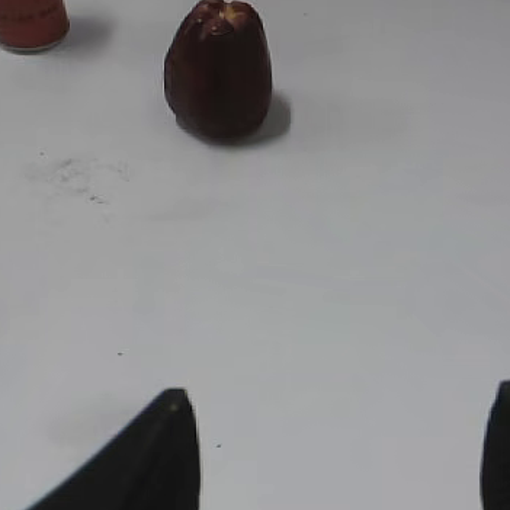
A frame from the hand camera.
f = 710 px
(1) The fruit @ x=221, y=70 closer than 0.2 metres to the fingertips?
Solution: No
